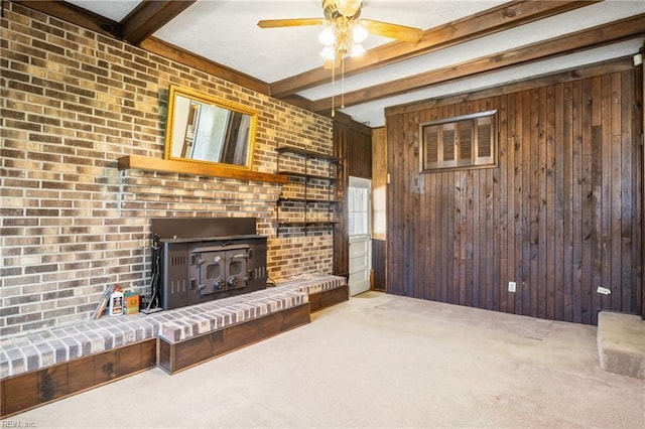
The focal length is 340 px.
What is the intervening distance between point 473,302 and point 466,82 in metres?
2.84

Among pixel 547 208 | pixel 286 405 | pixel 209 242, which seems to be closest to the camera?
pixel 286 405

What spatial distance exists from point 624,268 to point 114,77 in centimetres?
532

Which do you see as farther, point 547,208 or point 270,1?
point 547,208

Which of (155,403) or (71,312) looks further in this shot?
(71,312)

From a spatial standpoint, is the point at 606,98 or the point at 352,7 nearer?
the point at 352,7

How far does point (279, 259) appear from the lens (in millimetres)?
4555

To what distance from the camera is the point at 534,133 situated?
4.10 metres

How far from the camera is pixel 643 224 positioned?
11.1 ft

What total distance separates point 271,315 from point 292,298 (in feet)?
1.11

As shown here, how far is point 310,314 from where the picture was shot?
4.03 metres

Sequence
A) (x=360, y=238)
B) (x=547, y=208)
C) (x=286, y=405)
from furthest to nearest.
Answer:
(x=360, y=238), (x=547, y=208), (x=286, y=405)

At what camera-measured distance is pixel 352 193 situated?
5930 mm

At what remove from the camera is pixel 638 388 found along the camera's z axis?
2.40m

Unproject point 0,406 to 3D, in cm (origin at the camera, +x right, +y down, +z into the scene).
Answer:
(-187, 111, 198)

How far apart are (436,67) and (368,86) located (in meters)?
0.90

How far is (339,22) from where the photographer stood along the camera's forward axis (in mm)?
2314

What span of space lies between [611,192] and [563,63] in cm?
149

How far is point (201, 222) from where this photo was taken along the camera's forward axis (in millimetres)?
3553

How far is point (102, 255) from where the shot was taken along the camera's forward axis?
2.90 m

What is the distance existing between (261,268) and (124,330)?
158 centimetres

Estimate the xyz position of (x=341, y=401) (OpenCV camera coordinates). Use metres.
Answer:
(0.12, 1.21, 2.22)

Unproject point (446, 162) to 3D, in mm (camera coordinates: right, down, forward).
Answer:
(1724, -719, 4738)
